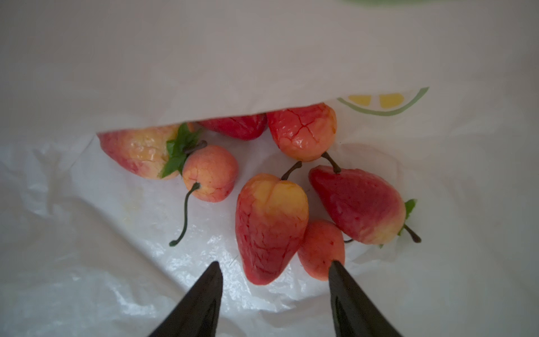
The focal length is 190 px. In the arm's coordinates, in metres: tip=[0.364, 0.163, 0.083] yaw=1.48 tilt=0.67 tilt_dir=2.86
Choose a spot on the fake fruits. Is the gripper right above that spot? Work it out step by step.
Fake fruits: at (271, 225)
Going straight down, the gripper lands at: (267, 258)
Error right in the image ≈ 0.001 m
Error up in the image ≈ 0.019 m
Image right, in the arm's axes = (cos(yaw), sin(yaw)) = (cos(1.48), sin(1.48)) = (0.091, 0.996)
Image up, in the arm's axes = (-sin(yaw), cos(yaw)) = (-0.996, 0.091)
Move = error right * image right + error up * image up = 0.001 * (0.091, 0.996) + 0.019 * (-0.996, 0.091) = (-0.019, 0.003) m
New position = tip + move = (0.364, 0.163) + (-0.019, 0.003) = (0.345, 0.166) m
Distance to move = sqrt((-0.019)^2 + 0.003^2) = 0.019 m
Lined up (within 0.02 m)? 0.019 < 0.02, so yes
